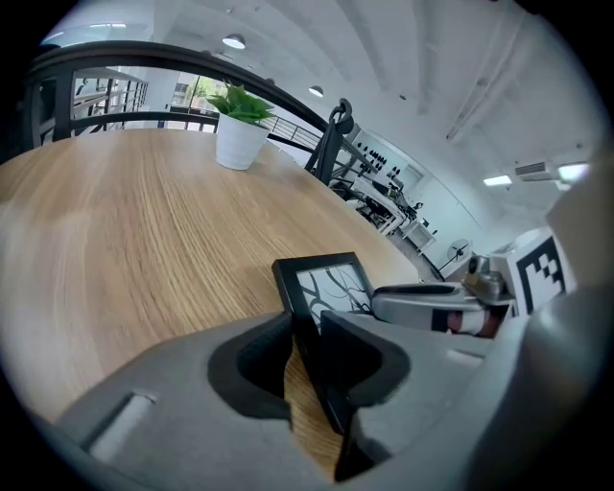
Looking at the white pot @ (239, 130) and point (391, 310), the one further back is the white pot @ (239, 130).
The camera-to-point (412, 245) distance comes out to 4272 mm.
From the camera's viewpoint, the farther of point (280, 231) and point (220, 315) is point (280, 231).
